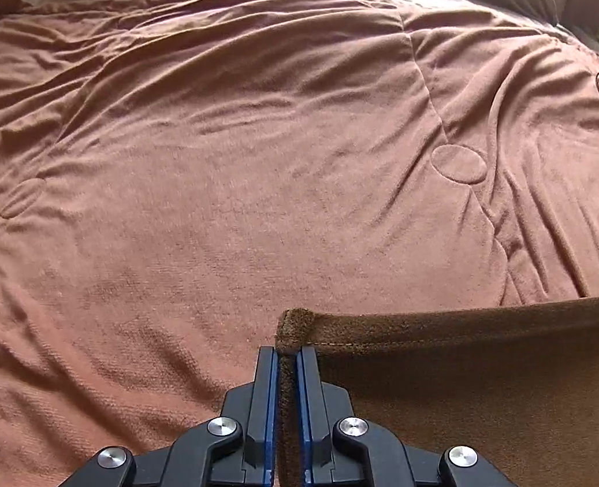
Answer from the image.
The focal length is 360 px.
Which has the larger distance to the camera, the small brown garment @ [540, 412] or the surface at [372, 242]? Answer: surface at [372, 242]
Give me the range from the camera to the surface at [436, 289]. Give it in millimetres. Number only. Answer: 204
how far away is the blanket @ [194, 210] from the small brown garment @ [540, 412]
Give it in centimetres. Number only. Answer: 24.6
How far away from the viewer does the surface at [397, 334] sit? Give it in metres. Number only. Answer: 0.144
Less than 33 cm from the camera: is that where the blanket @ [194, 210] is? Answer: Yes
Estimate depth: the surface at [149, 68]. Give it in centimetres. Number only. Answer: 32.9
